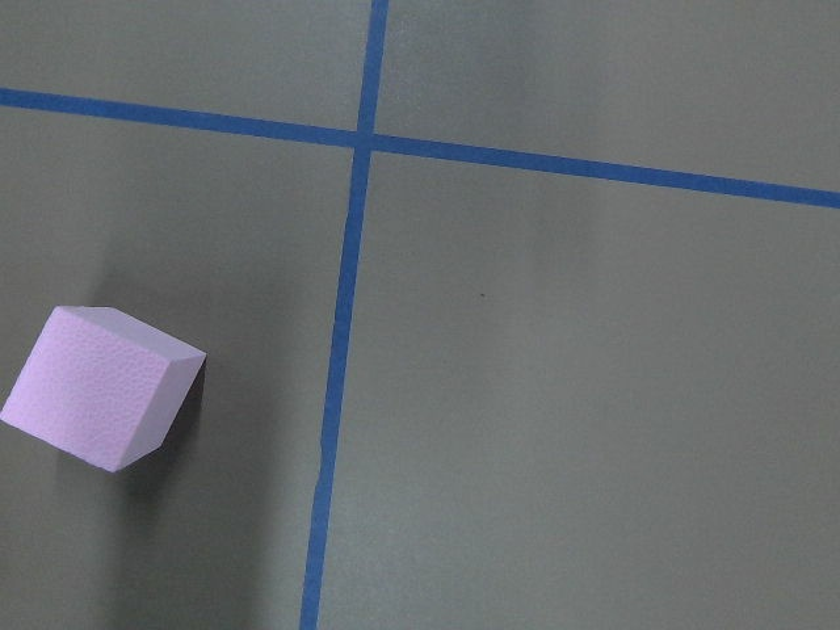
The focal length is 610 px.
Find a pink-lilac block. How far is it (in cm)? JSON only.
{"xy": [99, 387], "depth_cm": 28.8}
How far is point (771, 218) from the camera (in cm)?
37.7
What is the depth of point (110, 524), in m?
0.35
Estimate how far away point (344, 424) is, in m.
0.36
